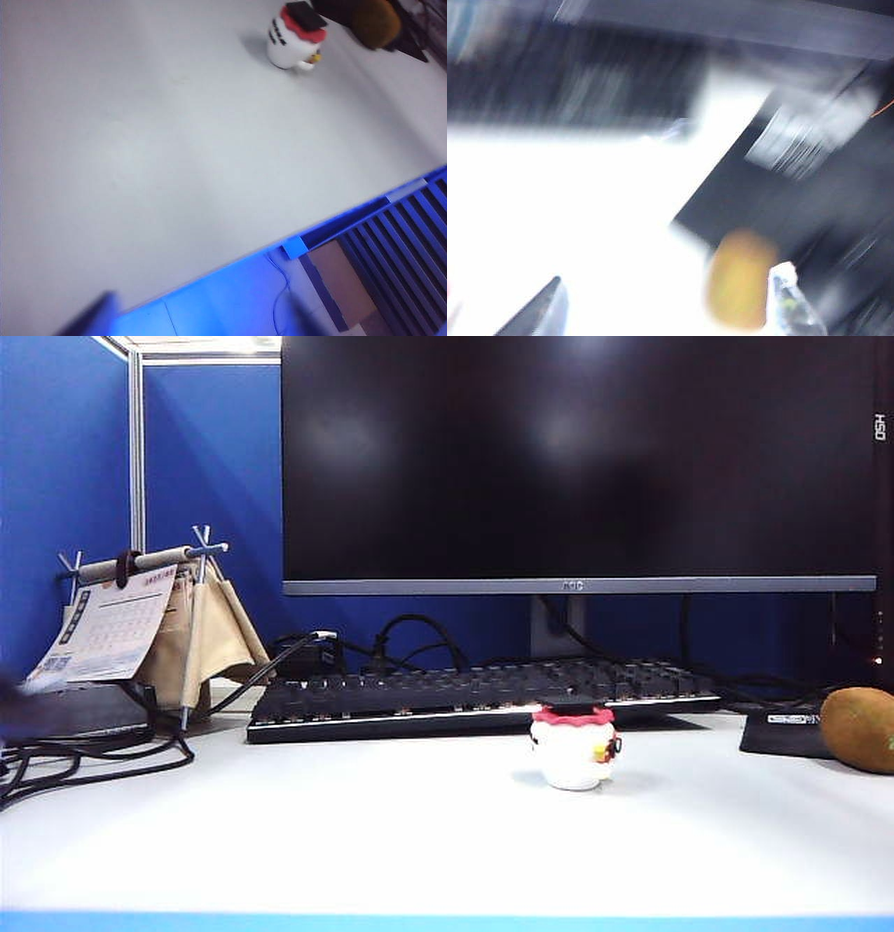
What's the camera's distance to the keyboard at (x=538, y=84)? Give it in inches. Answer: 17.9
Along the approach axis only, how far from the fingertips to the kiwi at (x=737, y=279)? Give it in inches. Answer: 5.7
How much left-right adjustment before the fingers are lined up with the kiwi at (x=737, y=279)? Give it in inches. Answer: right: 1.0
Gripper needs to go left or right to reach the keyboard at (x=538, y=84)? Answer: left
